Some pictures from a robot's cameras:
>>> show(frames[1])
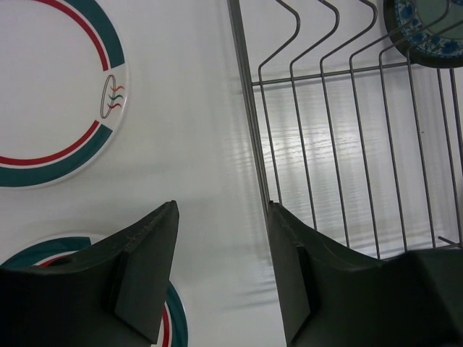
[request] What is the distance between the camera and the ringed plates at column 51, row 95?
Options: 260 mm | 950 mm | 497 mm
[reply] 260 mm
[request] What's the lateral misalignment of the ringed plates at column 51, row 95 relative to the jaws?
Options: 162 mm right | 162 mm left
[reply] 162 mm left
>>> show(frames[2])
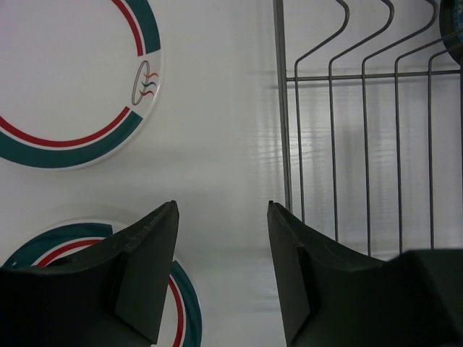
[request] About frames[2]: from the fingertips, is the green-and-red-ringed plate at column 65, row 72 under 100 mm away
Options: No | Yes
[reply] No
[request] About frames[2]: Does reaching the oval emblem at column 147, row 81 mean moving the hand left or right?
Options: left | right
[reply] left
